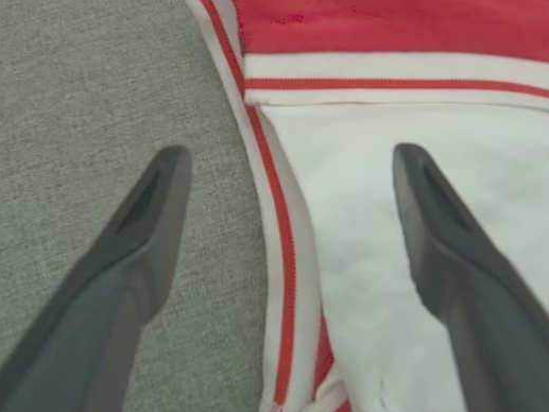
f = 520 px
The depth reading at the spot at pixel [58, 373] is sixty-five millimetres.
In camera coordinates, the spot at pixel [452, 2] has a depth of one hundred fifty-eight millimetres.
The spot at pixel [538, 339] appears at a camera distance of sixty-eight millimetres.
